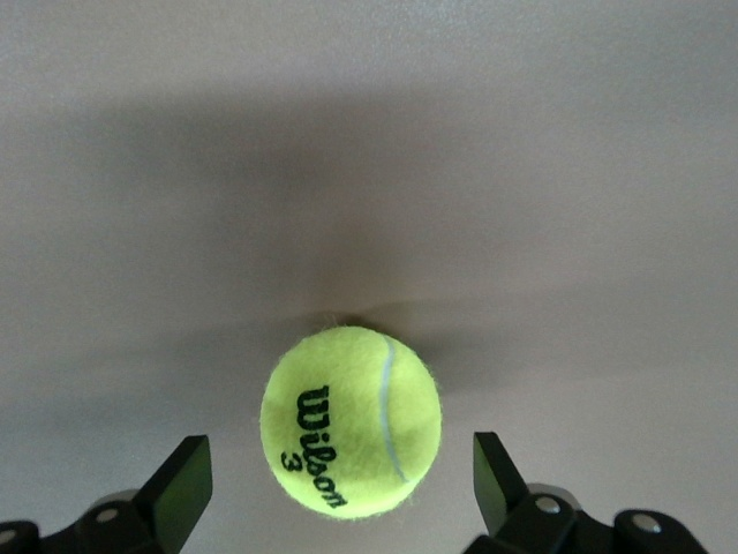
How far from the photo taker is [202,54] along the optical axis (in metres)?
0.143

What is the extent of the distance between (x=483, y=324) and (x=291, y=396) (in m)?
0.086

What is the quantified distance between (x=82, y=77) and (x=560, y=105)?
15.9cm

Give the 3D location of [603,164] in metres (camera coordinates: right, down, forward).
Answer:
(0.083, -0.041, 0.158)

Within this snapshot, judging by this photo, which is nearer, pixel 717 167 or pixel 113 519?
pixel 113 519

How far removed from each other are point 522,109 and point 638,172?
0.049 meters

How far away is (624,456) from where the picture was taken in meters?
0.217

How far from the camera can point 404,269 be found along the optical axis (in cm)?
17.5

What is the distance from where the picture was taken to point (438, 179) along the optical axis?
160 millimetres

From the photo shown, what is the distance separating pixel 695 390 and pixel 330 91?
8.01 inches

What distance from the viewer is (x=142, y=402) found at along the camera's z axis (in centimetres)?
20.3

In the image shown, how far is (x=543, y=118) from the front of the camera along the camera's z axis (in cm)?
15.1

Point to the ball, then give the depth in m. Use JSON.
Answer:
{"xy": [349, 418], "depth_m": 0.137}

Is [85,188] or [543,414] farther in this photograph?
[543,414]

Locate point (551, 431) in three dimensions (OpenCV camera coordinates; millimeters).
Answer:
(85, 72, 211)

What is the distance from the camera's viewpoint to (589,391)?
0.201m

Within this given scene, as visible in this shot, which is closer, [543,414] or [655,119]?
[655,119]

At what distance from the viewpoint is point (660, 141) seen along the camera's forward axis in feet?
0.507
